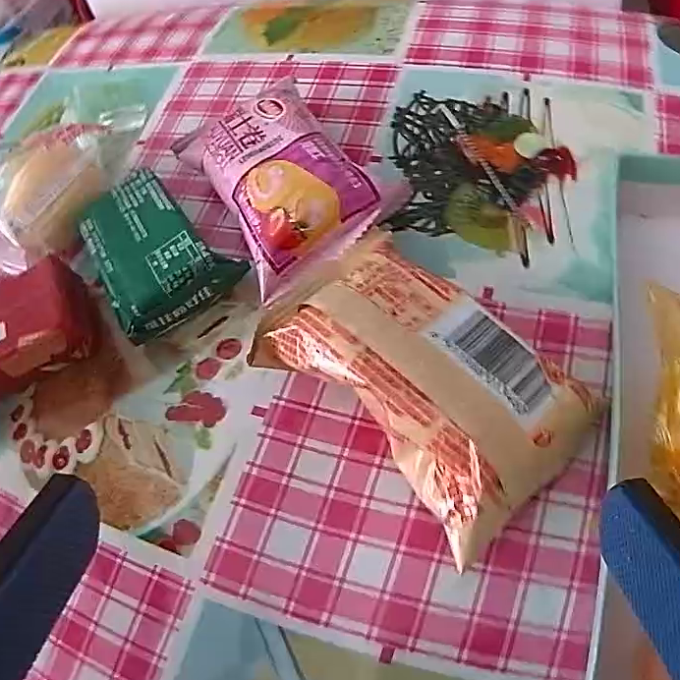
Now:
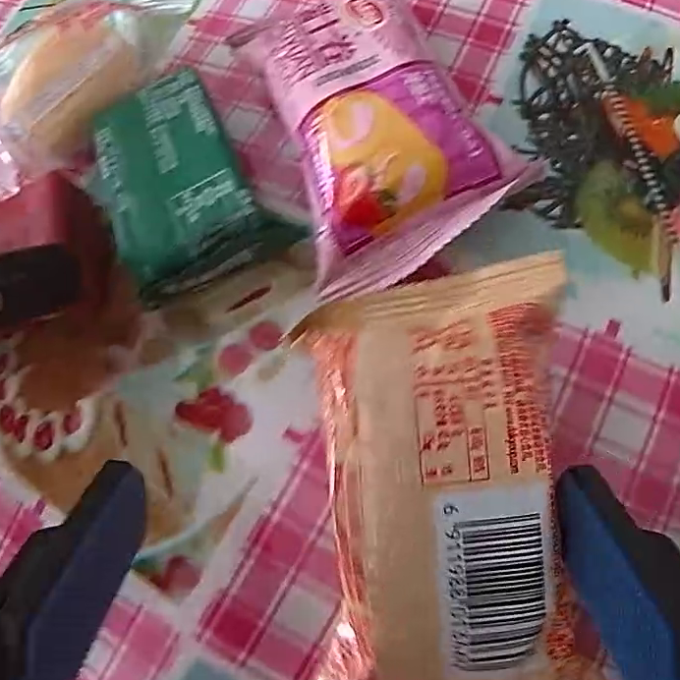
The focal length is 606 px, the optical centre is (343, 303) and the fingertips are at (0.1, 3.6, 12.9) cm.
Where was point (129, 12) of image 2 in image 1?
[94, 133]
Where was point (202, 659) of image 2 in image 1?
[211, 600]
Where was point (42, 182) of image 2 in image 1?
[43, 262]
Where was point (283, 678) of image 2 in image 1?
[279, 601]
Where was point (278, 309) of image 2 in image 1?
[235, 328]
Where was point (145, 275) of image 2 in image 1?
[133, 313]
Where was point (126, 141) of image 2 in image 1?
[105, 226]
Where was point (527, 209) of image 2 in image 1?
[409, 228]
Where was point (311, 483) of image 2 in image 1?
[278, 442]
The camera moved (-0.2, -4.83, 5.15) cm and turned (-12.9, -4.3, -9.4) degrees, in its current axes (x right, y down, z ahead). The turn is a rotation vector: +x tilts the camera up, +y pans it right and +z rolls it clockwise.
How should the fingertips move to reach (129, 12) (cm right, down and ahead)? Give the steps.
Match in image 1: (94, 133)
Lens distortion: too large to triangulate
Estimated depth ≈ 17.6 cm
Right of the camera ≈ -7.1 cm
Down from the camera ≈ -9.7 cm
Offset = (right, down, depth) - fingertips = (-7.1, -9.7, 17.6) - (0.1, 3.6, 12.9) = (-7.2, -13.3, 4.7) cm
Would closing now pinch that exact spot? no
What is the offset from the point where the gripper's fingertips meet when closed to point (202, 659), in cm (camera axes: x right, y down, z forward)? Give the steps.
Match in image 1: (211, 600)
Lens distortion: too large to triangulate
Estimated depth ≈ 13.6 cm
Right of the camera ≈ -3.7 cm
Down from the camera ≈ 9.3 cm
Offset = (right, down, depth) - fingertips = (-3.7, 9.3, 13.6) - (0.1, 3.6, 12.9) = (-3.8, 5.7, 0.7) cm
Would closing now pinch that exact spot? no
